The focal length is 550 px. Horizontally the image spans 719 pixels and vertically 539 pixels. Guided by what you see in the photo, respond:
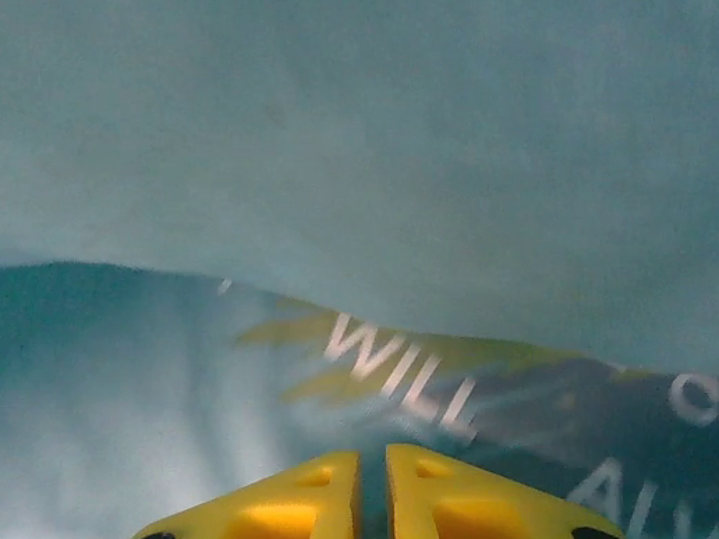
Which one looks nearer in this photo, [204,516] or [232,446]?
[204,516]

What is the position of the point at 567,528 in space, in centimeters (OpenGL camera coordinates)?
(2.5, -3.1, -6.4)

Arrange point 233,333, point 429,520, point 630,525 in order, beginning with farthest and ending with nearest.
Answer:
point 233,333
point 630,525
point 429,520

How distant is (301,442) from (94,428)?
0.144ft

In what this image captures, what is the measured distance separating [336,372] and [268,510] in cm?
5.2

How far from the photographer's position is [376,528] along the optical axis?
105 mm

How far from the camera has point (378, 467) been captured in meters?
0.111

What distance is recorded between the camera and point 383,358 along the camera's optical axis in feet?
0.407

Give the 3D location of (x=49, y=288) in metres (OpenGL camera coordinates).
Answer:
(-0.075, -0.005, -0.132)

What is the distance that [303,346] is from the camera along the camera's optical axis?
125mm

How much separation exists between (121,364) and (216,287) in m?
0.027

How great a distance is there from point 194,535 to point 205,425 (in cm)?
5.2

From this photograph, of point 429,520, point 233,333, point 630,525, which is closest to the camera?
point 429,520

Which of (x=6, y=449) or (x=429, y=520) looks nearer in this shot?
(x=429, y=520)

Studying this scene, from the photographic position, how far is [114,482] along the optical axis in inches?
4.30

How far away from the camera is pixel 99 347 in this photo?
124 mm

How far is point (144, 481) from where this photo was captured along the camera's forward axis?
0.359ft

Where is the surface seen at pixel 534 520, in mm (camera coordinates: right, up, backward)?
(22, -31, -67)

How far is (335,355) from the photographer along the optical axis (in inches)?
4.89

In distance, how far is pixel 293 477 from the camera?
8.1 centimetres

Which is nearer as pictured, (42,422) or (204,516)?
(204,516)

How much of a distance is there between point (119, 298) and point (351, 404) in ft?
0.202

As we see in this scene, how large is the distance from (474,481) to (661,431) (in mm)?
63
